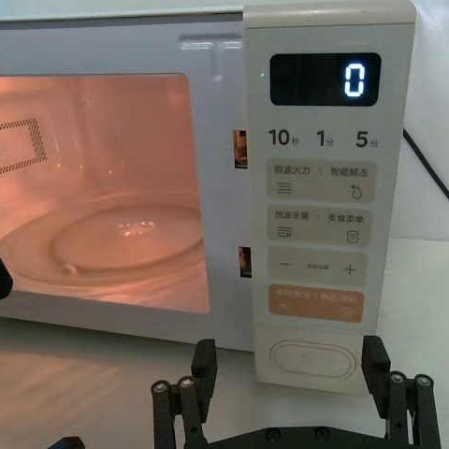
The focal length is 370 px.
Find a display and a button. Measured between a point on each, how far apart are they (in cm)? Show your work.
Display: pixel (316, 79), depth ≈ 17.4 cm
Button: pixel (300, 357), depth ≈ 24.6 cm
Gap across the image ≈ 15.8 cm
Depth gap = 24.6 − 17.4 = 7.2 cm
Distance = √(gap across the image² + depth gap²) = √(15.8² + 7.2²) = 17.4 cm
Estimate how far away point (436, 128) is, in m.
0.44
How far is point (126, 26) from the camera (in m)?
0.20
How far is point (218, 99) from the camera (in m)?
0.21
